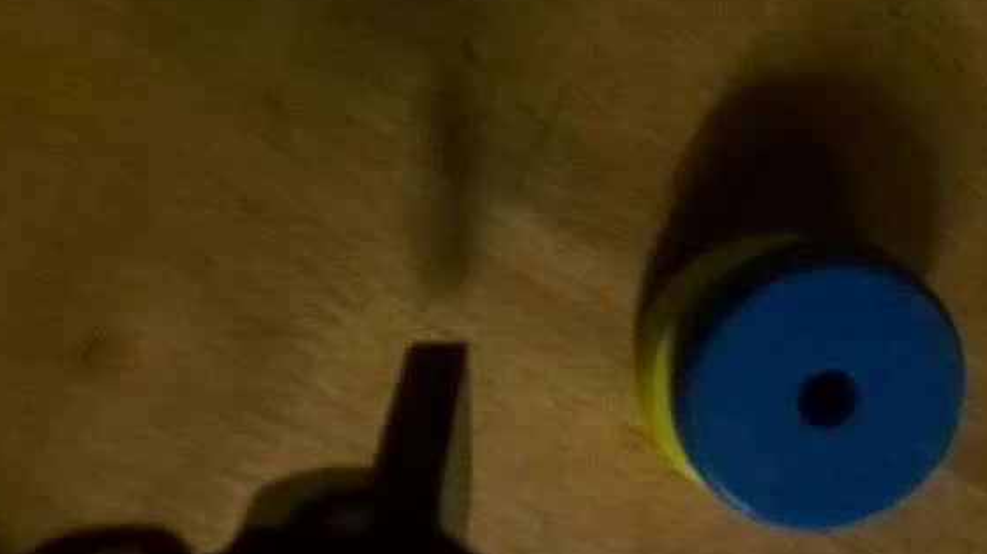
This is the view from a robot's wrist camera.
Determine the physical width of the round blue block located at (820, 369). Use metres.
0.035 m
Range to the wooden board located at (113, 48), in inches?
6.3 in
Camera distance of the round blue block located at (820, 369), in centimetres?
15.4 cm
